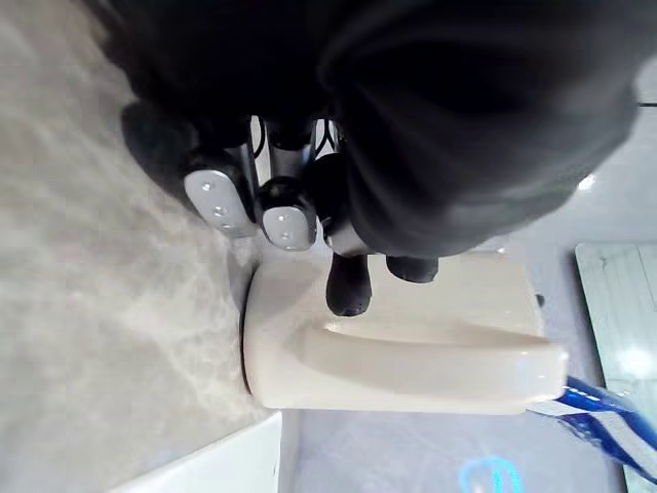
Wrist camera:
Please tell me the depth of the surface at (60, 426) as seen from the camera. -> roughly 66 mm
Is the surface at (63, 448) further away from the camera than the surface at (478, 361)? -> no
Based on this photo, what's the distance between the surface at (63, 448) and the surface at (180, 462)? -> roughly 48 mm
Can you estimate how far the surface at (60, 426) is from the surface at (313, 162)? -> roughly 93 mm
